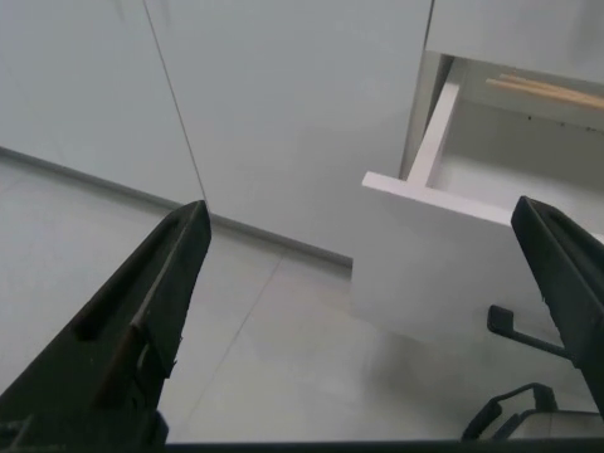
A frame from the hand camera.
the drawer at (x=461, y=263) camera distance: 34.5 cm
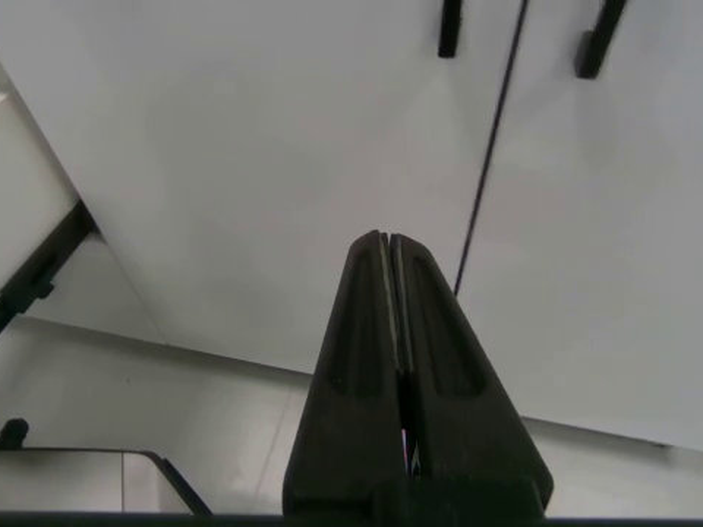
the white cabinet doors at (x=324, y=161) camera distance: 39.0 cm
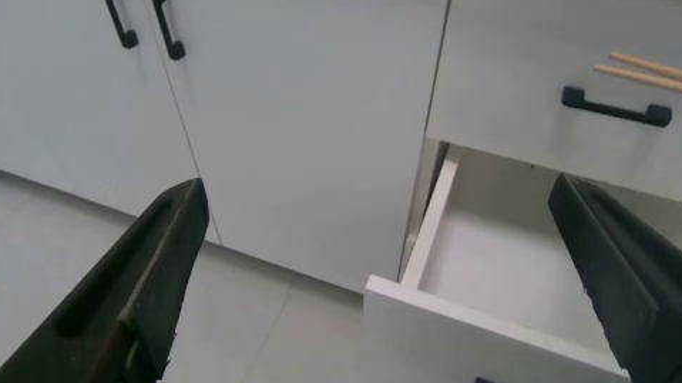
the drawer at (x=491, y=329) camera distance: 43.0 cm
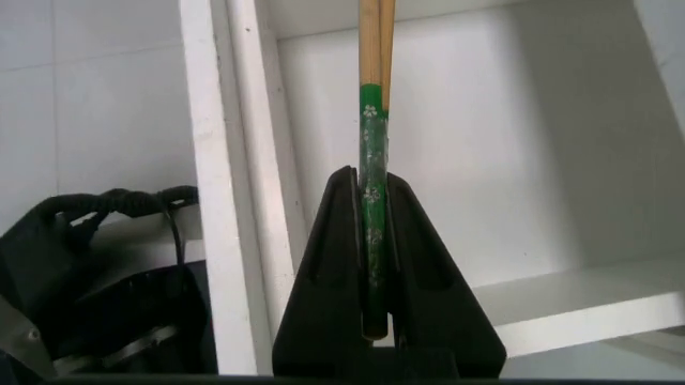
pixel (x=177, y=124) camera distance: 77.5 cm
